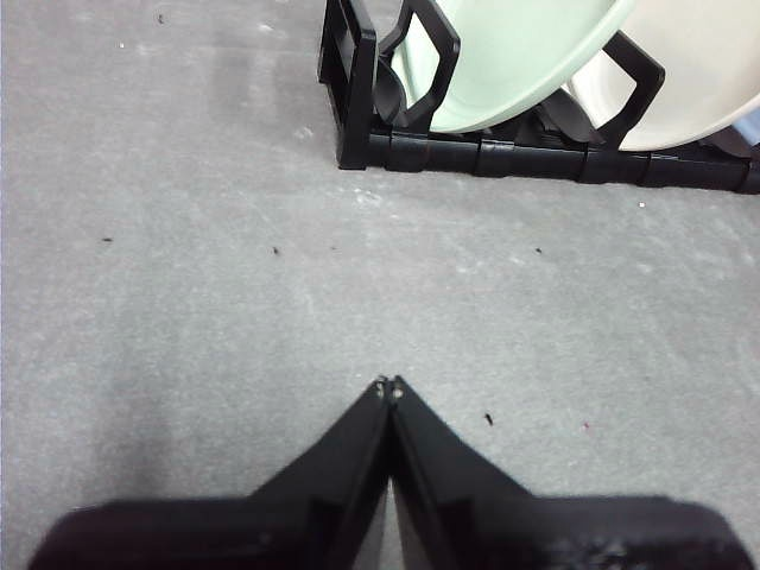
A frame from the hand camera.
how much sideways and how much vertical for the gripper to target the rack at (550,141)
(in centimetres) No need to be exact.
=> Right by 11 centimetres, up by 3 centimetres.
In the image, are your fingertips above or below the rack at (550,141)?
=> Below.
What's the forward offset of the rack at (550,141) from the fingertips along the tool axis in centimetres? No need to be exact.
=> 26 centimetres.
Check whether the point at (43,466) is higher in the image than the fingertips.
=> No.
